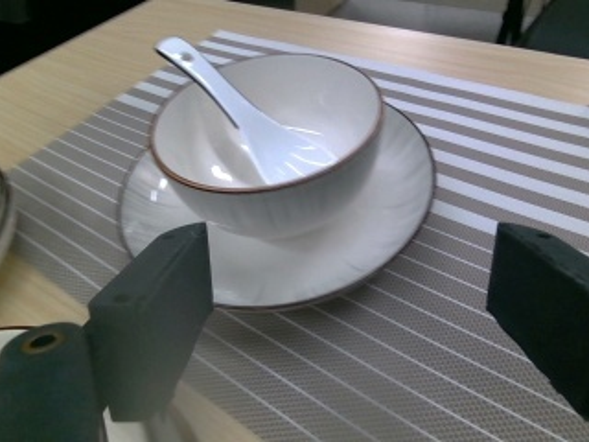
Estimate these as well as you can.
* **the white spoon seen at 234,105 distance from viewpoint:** 22.2 cm
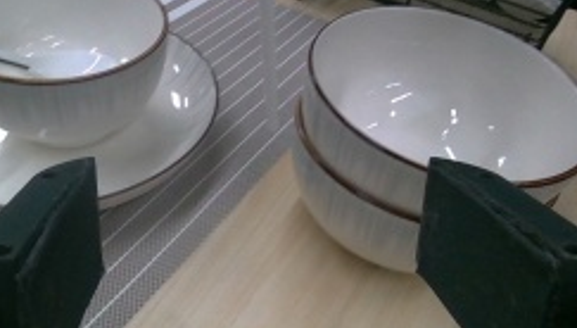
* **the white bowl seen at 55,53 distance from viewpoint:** 28.4 cm
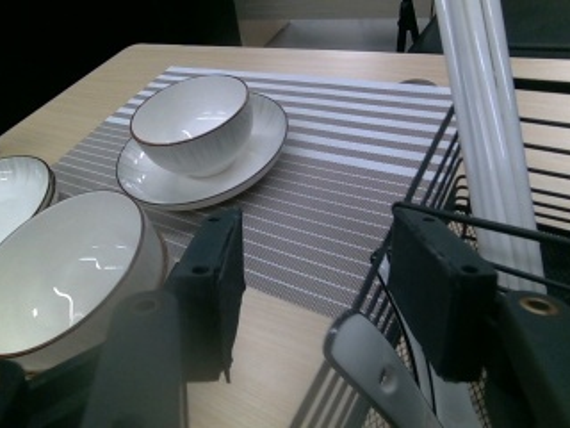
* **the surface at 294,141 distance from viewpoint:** 41.5 cm
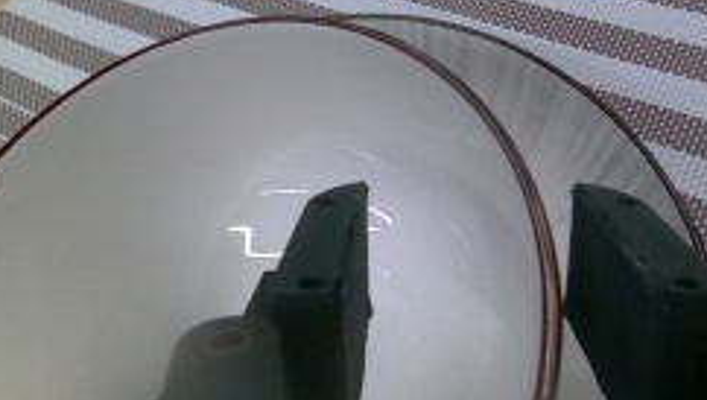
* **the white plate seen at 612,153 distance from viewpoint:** 12.6 cm
